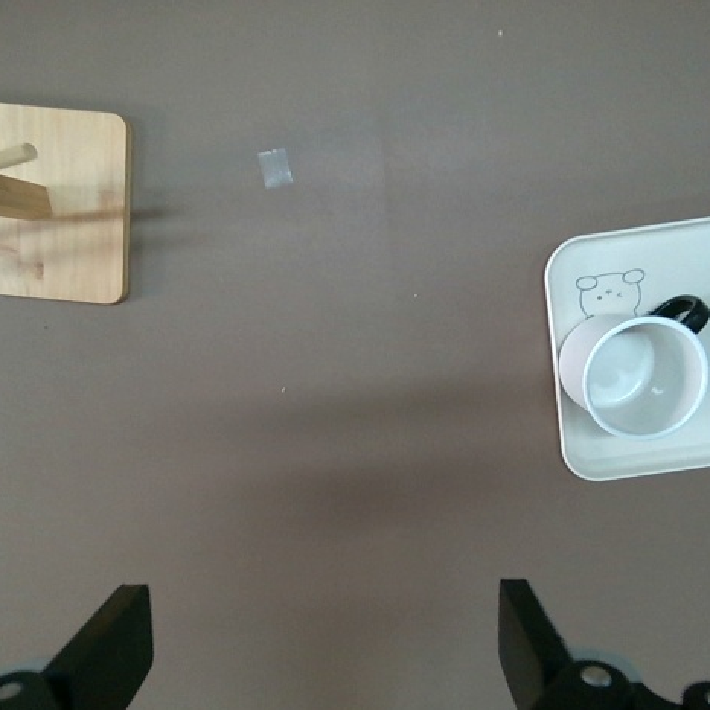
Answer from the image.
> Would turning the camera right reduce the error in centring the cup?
yes
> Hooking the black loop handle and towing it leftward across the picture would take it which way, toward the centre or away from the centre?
toward the centre
